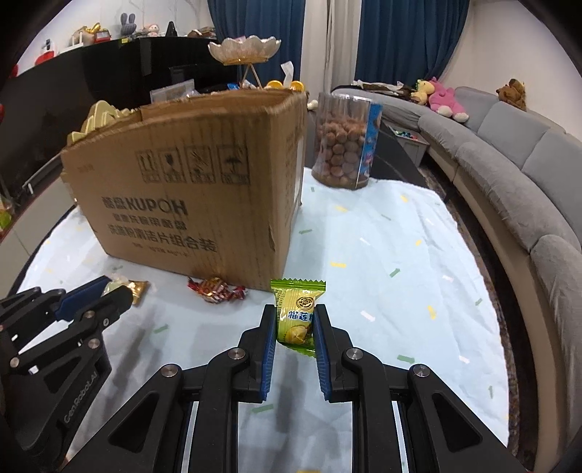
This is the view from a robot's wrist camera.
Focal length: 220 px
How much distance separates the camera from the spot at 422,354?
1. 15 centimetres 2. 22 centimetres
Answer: 1
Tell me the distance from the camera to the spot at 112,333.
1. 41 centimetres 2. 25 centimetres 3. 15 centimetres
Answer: 3
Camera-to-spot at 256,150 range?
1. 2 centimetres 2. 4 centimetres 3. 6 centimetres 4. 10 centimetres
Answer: 4
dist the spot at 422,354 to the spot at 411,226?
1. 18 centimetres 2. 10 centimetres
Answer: 1
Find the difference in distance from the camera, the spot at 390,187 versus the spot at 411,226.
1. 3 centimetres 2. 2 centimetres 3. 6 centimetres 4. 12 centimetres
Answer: 3
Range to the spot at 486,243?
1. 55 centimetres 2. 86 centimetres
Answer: 2
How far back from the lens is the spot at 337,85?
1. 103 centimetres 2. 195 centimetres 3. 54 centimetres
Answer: 2
